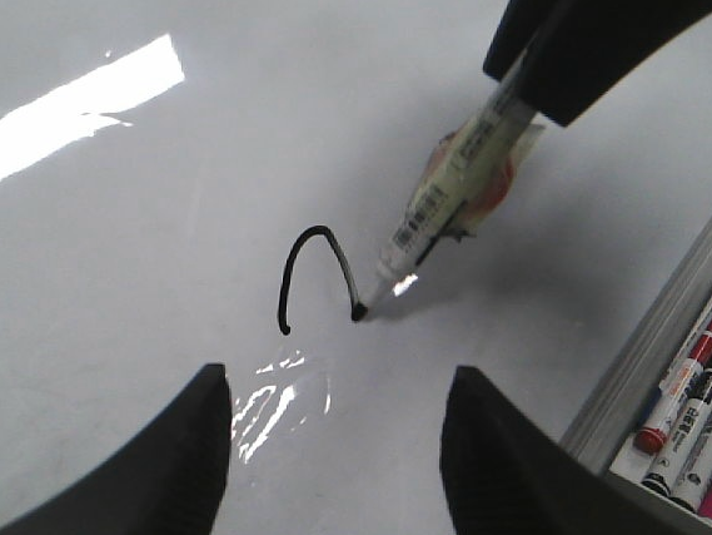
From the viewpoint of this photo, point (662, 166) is 32.6 cm away.
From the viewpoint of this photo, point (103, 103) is 20.0 cm away.
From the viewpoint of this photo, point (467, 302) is 24.0 cm away.
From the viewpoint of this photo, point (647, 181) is 31.7 cm away.
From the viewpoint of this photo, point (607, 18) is 16.2 cm away.
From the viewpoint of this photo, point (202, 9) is 22.6 cm away.
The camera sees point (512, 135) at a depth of 18.8 cm.
